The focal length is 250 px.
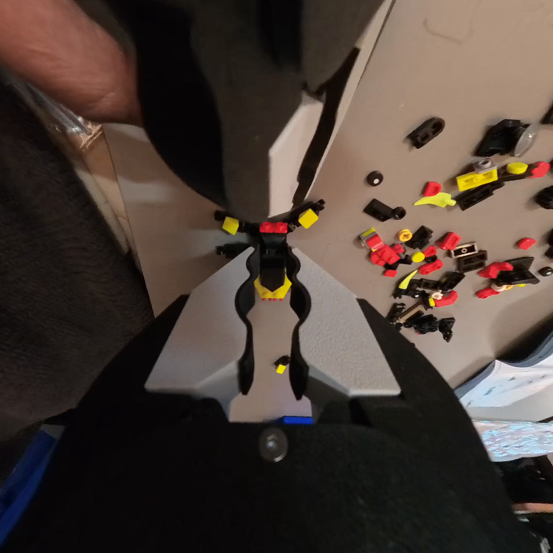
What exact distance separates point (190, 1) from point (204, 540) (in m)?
0.065

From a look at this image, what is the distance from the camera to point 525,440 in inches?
19.38

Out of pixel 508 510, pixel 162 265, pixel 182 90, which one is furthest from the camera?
pixel 162 265

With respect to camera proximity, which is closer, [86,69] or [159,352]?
[86,69]

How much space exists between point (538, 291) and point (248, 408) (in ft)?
1.221

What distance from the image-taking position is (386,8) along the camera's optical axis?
0.065 metres

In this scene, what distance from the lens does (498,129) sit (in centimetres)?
12.0

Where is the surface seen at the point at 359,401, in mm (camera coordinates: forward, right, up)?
(63, 20, -30)

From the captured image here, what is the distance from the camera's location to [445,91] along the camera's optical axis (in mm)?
113

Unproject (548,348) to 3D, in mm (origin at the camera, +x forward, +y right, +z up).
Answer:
(234, 246, -65)

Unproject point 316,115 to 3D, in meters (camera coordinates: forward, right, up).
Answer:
(0.063, 0.010, 0.041)

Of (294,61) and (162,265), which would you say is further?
(162,265)

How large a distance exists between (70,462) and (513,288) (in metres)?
0.278

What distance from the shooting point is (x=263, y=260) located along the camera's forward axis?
5.97 inches

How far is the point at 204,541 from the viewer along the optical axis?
0.040 meters

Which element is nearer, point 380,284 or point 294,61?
point 294,61

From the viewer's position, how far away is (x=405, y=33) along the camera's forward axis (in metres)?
0.100

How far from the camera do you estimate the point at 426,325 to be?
0.227 meters

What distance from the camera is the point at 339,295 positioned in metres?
0.096

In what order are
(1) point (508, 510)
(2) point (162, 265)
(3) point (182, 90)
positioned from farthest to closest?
(2) point (162, 265) > (1) point (508, 510) > (3) point (182, 90)

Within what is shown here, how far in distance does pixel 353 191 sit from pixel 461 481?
133 millimetres

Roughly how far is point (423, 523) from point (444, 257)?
0.179m

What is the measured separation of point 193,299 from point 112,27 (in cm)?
9.9
